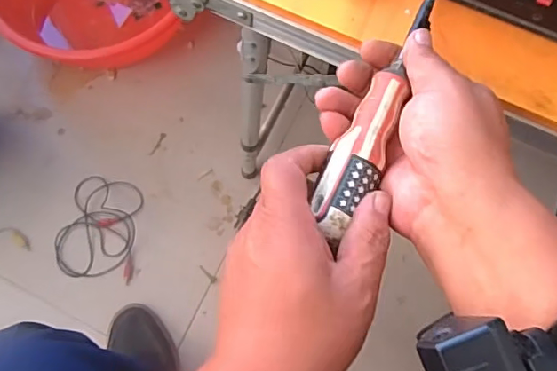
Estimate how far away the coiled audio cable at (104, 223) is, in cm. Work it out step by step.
Edges: (102, 176), (88, 278)
True span ≈ 16.7 cm
Span in pixels = √((102 − 88)² + (278 − 176)²) = 103 px
Focal length ≈ 510 px
Distance from the camera = focal length × true span / span in pixels = 510 × 16.7 / 103 = 82.7 cm
